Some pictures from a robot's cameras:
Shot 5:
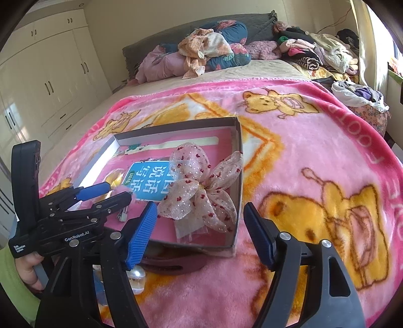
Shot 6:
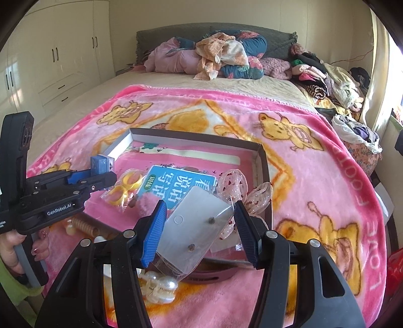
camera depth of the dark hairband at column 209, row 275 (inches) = 5.3
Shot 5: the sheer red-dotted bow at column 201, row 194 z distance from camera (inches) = 5.8
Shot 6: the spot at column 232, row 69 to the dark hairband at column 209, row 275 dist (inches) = 45.4
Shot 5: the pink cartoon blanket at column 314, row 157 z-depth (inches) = 7.8
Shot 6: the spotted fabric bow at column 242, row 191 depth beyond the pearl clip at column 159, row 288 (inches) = 2.4
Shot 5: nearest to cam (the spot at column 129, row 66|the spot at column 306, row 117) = spot at column 306, row 117
